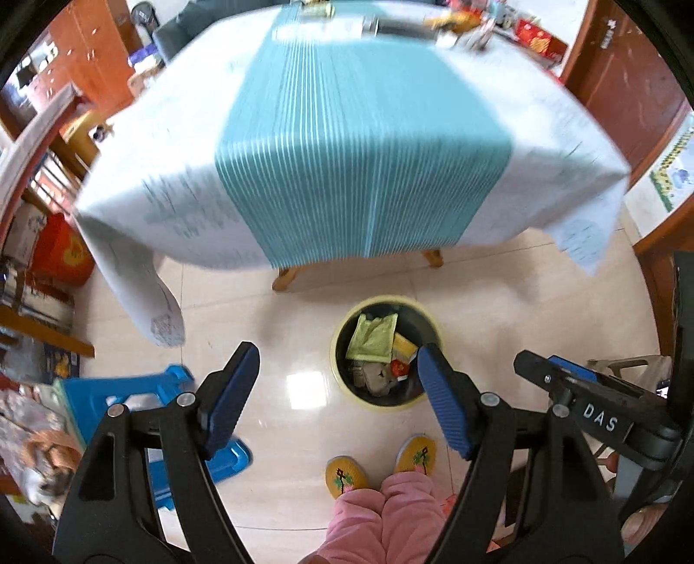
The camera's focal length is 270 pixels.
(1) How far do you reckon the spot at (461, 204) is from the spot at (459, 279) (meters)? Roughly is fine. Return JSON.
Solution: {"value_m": 0.74}
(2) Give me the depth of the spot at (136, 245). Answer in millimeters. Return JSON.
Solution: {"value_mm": 305}
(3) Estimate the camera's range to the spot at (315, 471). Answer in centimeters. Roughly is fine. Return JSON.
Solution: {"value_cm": 70}
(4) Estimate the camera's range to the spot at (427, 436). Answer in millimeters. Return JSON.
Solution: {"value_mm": 726}
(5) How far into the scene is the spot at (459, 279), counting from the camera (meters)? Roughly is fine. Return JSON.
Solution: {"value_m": 0.93}
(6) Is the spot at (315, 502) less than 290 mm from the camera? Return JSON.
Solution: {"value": false}
